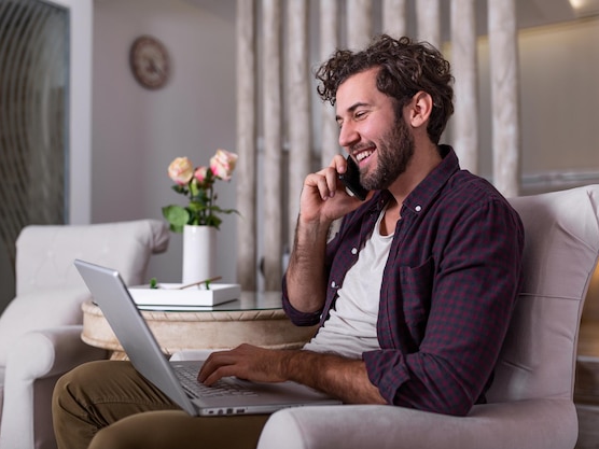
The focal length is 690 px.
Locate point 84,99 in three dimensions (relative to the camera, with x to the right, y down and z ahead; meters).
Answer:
(-1.19, -0.69, 3.84)

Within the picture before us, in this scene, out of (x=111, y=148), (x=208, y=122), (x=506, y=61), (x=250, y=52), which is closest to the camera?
(x=506, y=61)

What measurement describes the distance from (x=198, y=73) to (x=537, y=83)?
9.80 ft

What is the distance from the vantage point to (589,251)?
1326mm

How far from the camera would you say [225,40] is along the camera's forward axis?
17.6 feet

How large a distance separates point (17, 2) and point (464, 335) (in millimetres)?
3295

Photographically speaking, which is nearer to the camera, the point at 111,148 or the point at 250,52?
the point at 250,52

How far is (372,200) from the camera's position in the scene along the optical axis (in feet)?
5.38

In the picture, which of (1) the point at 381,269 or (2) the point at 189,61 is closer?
(1) the point at 381,269

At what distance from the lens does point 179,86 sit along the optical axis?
4911 millimetres

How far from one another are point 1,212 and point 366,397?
2.89 m

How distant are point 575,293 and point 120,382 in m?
0.95

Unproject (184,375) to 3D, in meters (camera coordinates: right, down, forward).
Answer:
(-0.23, 0.31, 1.42)

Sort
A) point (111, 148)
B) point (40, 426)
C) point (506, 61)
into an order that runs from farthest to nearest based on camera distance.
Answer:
1. point (111, 148)
2. point (506, 61)
3. point (40, 426)

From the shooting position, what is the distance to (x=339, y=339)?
4.92 ft

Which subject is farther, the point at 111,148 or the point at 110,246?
the point at 111,148

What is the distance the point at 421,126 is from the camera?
1515 mm

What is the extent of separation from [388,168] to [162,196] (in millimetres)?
3431

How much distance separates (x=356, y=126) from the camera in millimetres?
1499

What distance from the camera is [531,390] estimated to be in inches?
51.0

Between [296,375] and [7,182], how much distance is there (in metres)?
2.78

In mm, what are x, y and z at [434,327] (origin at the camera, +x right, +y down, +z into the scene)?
(223, 170, 1143)

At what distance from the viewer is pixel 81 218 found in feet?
12.6
